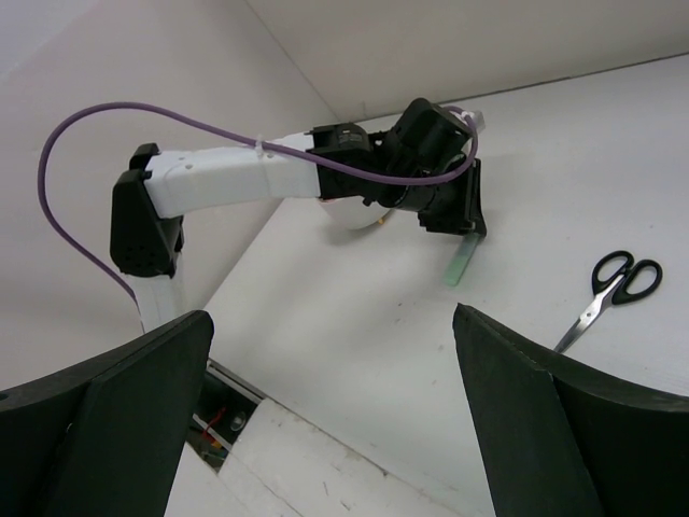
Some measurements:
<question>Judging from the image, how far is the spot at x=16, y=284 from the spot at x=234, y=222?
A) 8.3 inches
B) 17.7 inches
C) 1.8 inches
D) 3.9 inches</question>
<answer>B</answer>
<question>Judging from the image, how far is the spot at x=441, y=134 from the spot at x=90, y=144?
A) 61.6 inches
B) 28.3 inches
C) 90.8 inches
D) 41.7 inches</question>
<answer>B</answer>
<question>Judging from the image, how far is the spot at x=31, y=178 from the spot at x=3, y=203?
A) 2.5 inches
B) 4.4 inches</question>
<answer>A</answer>
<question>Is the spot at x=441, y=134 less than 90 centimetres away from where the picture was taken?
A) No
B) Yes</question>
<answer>B</answer>
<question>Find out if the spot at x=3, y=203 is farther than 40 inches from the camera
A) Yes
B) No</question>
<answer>B</answer>
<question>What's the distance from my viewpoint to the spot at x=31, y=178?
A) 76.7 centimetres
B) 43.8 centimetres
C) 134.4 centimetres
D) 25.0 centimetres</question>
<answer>A</answer>
